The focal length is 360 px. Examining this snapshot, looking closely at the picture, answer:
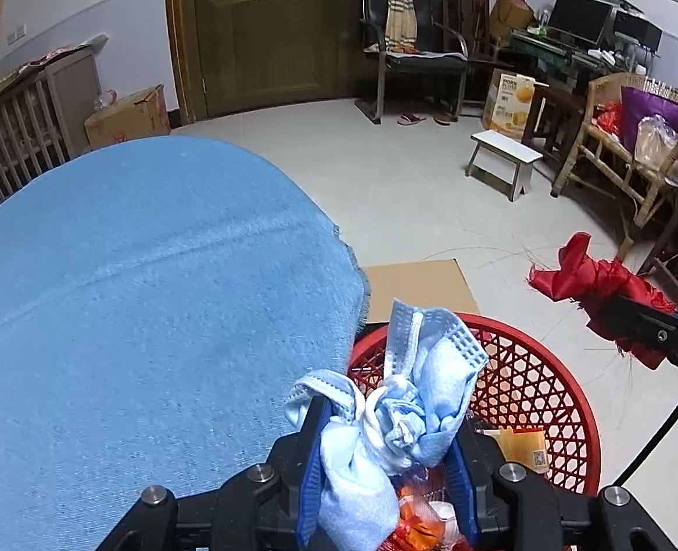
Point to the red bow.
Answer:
(602, 287)

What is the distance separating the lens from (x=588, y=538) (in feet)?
0.155

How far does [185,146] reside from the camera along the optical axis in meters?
0.502

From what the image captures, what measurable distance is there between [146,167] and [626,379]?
1320mm

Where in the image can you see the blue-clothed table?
(121,323)

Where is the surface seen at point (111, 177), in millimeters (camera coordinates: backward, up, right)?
(-458, 159, -354)

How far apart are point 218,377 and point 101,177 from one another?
0.450 meters

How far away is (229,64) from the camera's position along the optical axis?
6.931 ft

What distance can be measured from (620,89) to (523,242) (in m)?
1.003

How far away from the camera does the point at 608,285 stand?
14.0 cm

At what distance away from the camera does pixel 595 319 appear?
14.6 centimetres

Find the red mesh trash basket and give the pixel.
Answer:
[545, 380]

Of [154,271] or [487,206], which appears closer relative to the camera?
[154,271]

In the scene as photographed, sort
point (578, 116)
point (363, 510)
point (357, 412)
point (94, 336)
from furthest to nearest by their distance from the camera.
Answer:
point (578, 116)
point (94, 336)
point (357, 412)
point (363, 510)

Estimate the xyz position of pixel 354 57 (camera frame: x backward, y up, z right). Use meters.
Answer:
(-2.283, 1.619, 0.068)

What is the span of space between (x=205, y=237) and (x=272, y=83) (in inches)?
95.51

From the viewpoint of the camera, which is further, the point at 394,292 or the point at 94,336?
the point at 394,292

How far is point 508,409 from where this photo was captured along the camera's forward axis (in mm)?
310

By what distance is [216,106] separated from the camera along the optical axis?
2301 mm

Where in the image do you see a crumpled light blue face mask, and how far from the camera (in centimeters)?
[398,398], 9.9 centimeters

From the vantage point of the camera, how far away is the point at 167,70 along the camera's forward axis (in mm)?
1953
